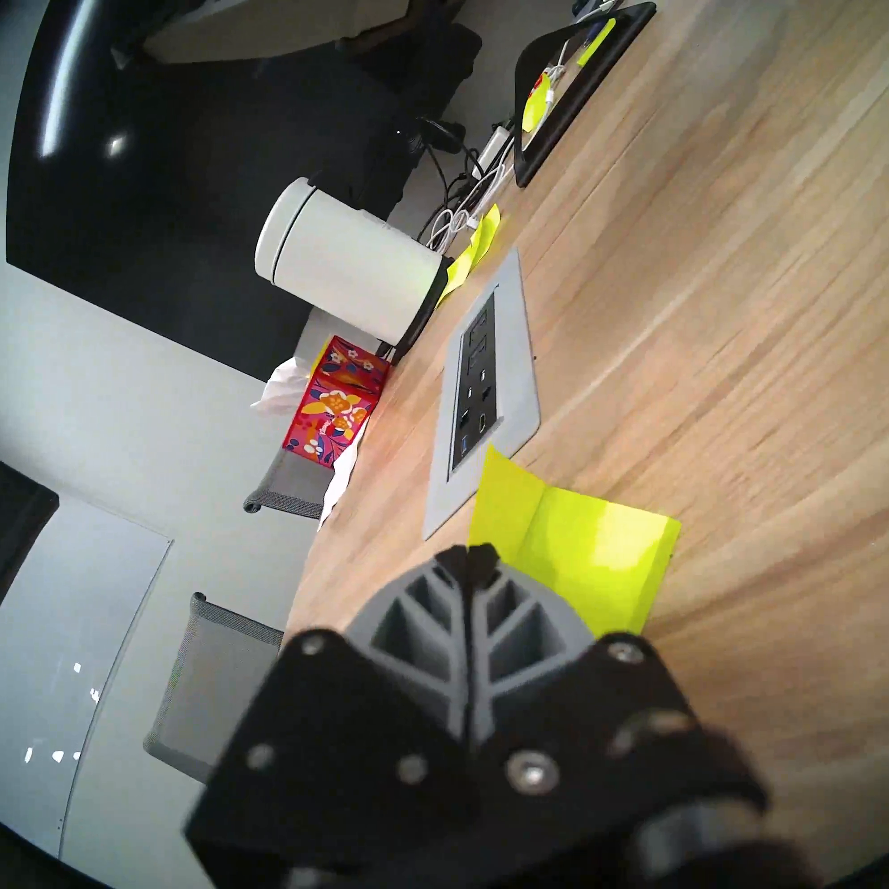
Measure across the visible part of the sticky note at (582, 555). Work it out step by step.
Real span ≈ 6.4 cm
Endpoints: (474, 511), (659, 587)
Span in the image = √((659 - 474)² + (587 - 511)²) = 200 px
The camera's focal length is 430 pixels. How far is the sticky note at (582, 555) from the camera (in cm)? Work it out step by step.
Depth = focal length · real span / span in the image = 430 · 6.4 / 200 = 13.8 cm
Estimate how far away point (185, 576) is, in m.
2.030
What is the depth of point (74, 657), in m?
1.547
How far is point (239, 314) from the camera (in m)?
1.122
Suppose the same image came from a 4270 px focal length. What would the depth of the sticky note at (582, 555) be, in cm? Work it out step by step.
Depth = focal length · real span / span in the image = 4270 · 6.4 / 200 = 136.6 cm
